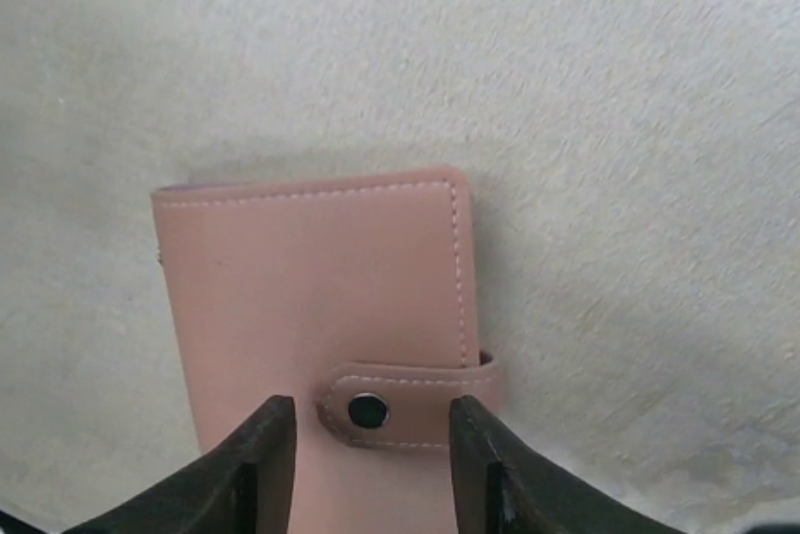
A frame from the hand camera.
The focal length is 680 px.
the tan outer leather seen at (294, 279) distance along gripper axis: 26 mm
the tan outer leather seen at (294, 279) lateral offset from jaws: 18 mm left
